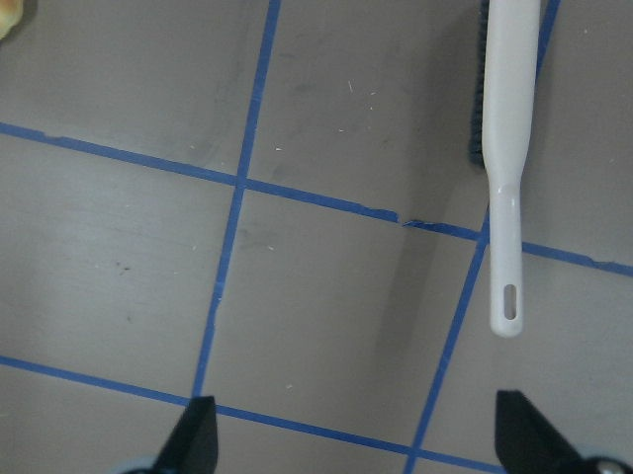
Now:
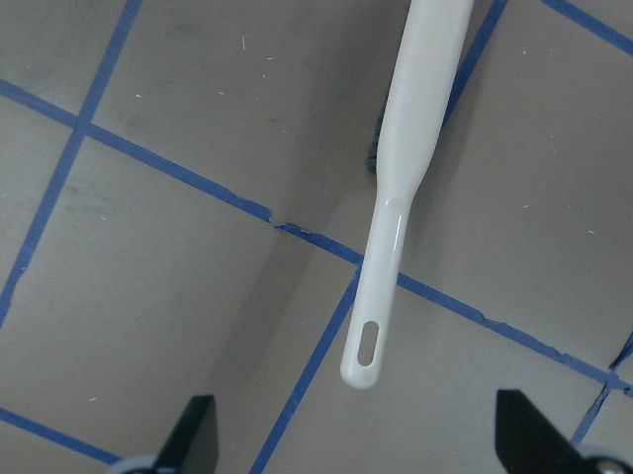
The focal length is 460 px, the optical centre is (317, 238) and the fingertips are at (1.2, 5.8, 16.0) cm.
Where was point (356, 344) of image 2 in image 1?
[500, 304]
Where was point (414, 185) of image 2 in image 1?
[519, 170]
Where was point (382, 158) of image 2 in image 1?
[488, 154]
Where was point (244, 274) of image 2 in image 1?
[386, 267]
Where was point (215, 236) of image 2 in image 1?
[357, 243]
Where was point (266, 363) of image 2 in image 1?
[417, 334]
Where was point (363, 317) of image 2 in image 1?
[501, 282]
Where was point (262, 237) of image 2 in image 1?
[394, 236]
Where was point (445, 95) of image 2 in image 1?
[532, 85]
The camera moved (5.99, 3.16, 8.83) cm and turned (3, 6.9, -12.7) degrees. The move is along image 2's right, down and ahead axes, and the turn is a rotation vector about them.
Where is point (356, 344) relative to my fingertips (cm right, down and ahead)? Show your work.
Same point in image 1: (500, 304)
Lens distortion: small
With the camera's turn undone = (500, 304) rotated by (-3, -6.9, 12.7) degrees = (420, 357)
Parallax in x = 420 - 356 = 64 px
Pixels from centre = 420 - 317 = 103 px
Depth = (focal length × move right - pixels from centre × move ahead) / parallax = (460 × 5.99 - 103 × 8.83) / 64 = (2755.4 - 909.49) / 64 = 1845.91 / 64 = 28.8 cm
Right of the camera = (x - centre x) × depth / focal length = (356 - 317) × 28.8 / 460 = 2.4 cm
Down from the camera = (y - centre y) × depth / focal length = (344 - 238) × 28.8 / 460 = 6.6 cm
Offset = (right, down, depth) - fingertips = (2.4, 6.6, 28.8) - (1.2, 5.8, 16.0) = (1.2, 0.8, 12.8) cm
If I closed now, would that point be between the fingertips? no
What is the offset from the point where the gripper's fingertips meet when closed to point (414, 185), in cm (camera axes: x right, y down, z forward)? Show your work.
Same point in image 1: (519, 170)
Lens distortion: small
With the camera's turn undone = (519, 170) rotated by (-3, -6.9, 12.7) degrees = (462, 235)
Parallax in y = 235 - 185 = 50 px
Pixels from centre = 235 - 238 = -3 px
Depth = (focal length × move down - pixels from centre × move ahead) / parallax = (460 × 3.16 - (-3) × 8.83) / 50 = (1453.6 - (-26.49)) / 50 = 1480.09 / 50 = 29.6 cm
Right of the camera = (x - centre x) × depth / focal length = (414 - 317) × 29.6 / 460 = 6.2 cm
Down from the camera = (y - centre y) × depth / focal length = (185 - 238) × 29.6 / 460 = -3.4 cm
Offset = (right, down, depth) - fingertips = (6.2, -3.4, 29.6) - (1.2, 5.8, 16.0) = (5.0, -9.2, 13.6) cm
If I closed now, would that point be between the fingertips? no
